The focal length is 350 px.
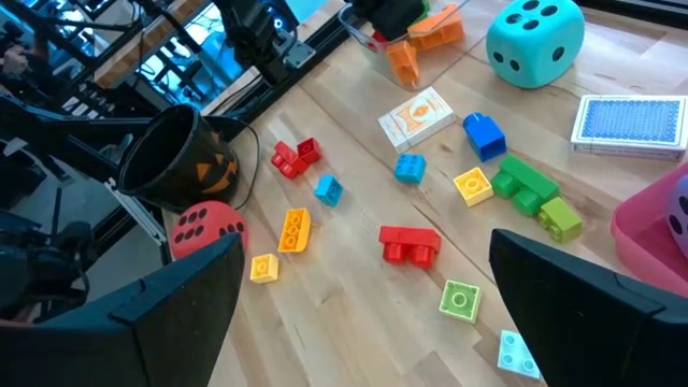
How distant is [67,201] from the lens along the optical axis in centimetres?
300.4

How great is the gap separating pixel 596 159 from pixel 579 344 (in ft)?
1.227

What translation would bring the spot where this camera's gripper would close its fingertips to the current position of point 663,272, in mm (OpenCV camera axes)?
(216, 39, 135)

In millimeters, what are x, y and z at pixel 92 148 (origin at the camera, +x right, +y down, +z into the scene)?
(-438, -74, 611)

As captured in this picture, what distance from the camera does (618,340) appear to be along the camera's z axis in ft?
0.211

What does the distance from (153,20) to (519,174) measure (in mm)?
1605

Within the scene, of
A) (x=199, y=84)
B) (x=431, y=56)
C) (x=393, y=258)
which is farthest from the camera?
(x=199, y=84)

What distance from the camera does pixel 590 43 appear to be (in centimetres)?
44.3

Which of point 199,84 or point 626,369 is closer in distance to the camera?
point 626,369

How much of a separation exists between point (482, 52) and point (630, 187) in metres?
0.283

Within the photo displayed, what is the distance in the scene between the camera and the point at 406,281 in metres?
0.398

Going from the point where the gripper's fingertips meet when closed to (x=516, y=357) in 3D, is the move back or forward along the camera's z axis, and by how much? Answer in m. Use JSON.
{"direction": "forward", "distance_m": 0.188}

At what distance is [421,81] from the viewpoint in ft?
1.801

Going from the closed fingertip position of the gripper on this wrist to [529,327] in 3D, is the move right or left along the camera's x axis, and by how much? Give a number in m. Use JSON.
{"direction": "right", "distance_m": 0.037}

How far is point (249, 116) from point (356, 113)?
24.6 cm

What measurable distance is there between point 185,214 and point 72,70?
1.572 meters

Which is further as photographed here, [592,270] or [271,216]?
[271,216]

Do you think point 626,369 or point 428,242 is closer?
point 626,369

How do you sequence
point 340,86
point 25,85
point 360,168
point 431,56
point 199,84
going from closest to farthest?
point 360,168 → point 431,56 → point 340,86 → point 25,85 → point 199,84

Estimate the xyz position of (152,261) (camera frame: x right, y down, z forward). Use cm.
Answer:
(-34.7, 12.9, 63.7)

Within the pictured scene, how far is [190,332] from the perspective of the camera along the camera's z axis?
7.4 centimetres

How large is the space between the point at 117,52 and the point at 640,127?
5.797ft

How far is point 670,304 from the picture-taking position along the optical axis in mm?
62

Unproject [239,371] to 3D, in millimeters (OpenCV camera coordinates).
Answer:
(-129, 226, 436)

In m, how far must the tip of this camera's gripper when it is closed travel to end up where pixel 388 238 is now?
0.296

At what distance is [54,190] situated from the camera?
3.296m

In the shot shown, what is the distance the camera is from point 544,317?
0.083m
